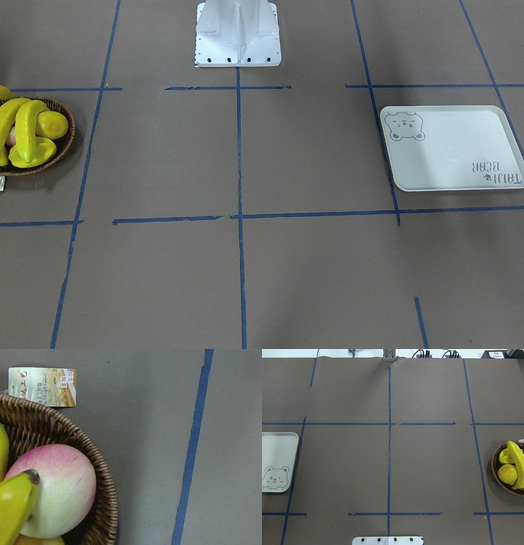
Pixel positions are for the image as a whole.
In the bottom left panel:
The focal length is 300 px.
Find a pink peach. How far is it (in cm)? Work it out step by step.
Position in the image: (56, 486)
Edges: (41, 445), (66, 532)
Size in pixels = √((66 − 41)² + (532 − 445)²) = 91 px
Physical size ≈ 8.1 cm
Distance = focal length × physical size / size in pixels = 300 × 8.1 / 91 = 26.7 cm
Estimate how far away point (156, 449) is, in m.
0.339
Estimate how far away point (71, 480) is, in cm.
26.1
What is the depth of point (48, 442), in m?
0.325
